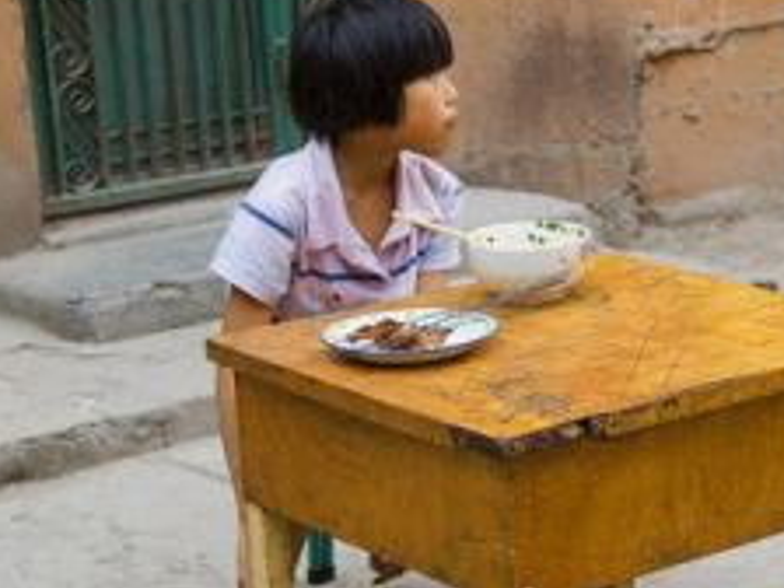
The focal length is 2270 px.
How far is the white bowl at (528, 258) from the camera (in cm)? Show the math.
Endpoints: (465, 257), (592, 246)
Physical span ≈ 20.5 cm
Apparent span = sqrt((592 - 465)^2 + (257 - 246)^2) = 127 px
Depth = focal length * physical span / apparent span = 2270 * 20.5 / 127 = 366.4 cm
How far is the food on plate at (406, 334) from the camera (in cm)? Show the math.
Endpoints: (352, 333), (446, 340)
Physical span ≈ 14.3 cm
Apparent span = sqrt((446 - 352)^2 + (340 - 333)^2) = 94 px
Depth = focal length * physical span / apparent span = 2270 * 14.3 / 94 = 345.3 cm
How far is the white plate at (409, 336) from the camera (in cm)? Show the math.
Endpoints: (323, 344), (499, 328)
Physical span ≈ 27.1 cm
Apparent span = sqrt((499 - 323)^2 + (344 - 328)^2) = 177 px
Depth = focal length * physical span / apparent span = 2270 * 27.1 / 177 = 347.6 cm
